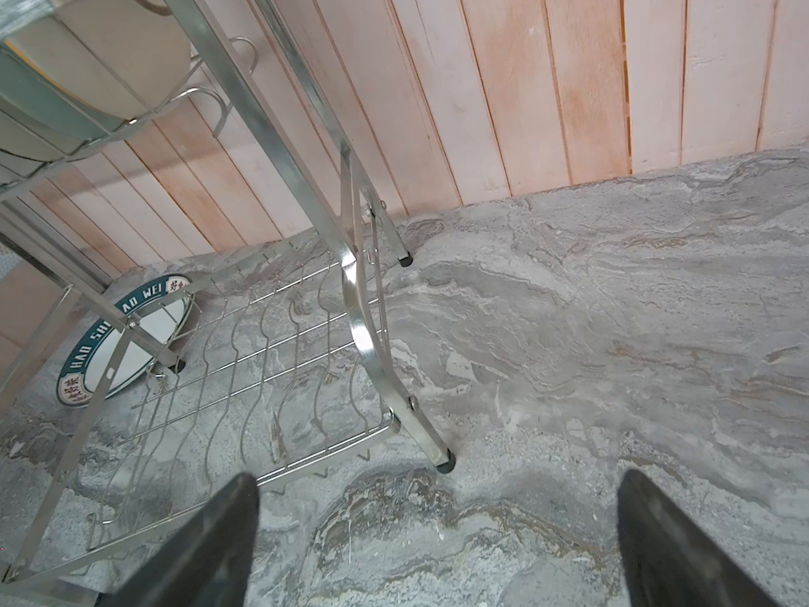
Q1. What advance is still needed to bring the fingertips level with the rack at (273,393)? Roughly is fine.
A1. approx. 0.28 meters

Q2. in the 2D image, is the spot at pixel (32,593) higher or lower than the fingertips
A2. lower

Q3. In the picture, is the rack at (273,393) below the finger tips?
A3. no

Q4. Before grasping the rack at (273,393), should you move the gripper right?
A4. no

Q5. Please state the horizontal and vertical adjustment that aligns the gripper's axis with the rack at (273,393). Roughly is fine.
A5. left 0.18 meters / down 0.24 meters

